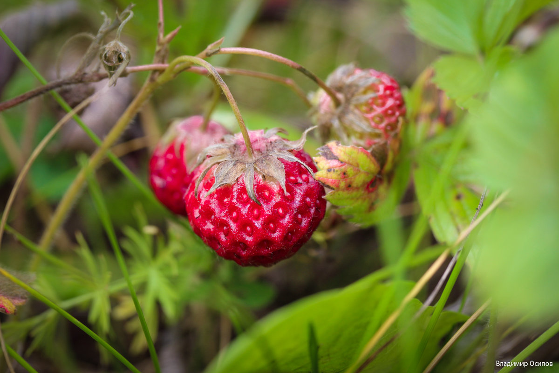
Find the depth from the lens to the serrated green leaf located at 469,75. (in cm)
The distance from the camera to the serrated green leaf located at 469,75 is 6.5 centimeters.
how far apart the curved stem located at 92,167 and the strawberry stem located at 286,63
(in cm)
Measured in 3D, the distance from the curved stem located at 92,167 to the strawberry stem located at 286,63 is 2.6 centimeters.
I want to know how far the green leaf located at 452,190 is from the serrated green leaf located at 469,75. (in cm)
The serrated green leaf located at 469,75 lies at a distance from the green leaf located at 452,190 of about 1.4 centimeters.
